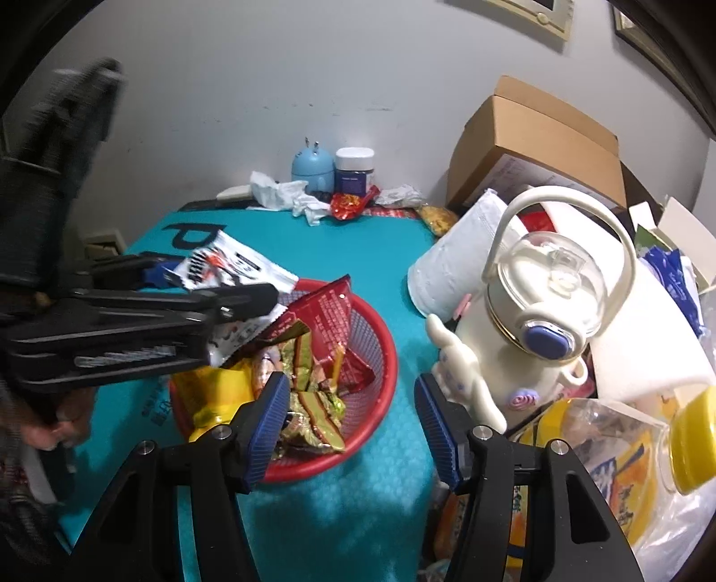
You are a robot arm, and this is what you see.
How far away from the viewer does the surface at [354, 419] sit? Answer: 17.4cm.
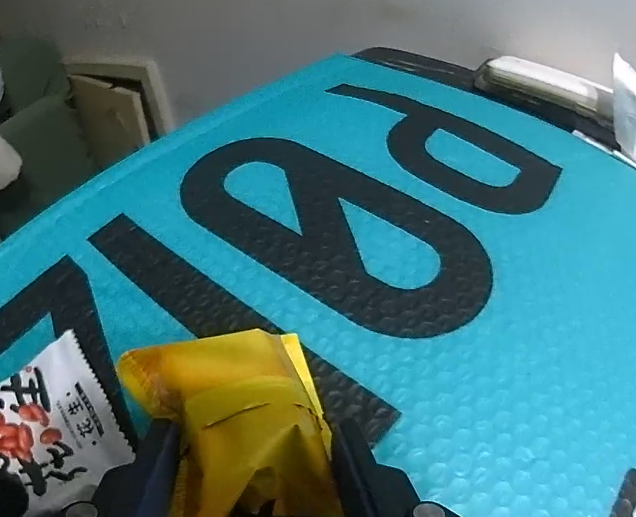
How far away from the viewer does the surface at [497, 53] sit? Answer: 35.7cm.
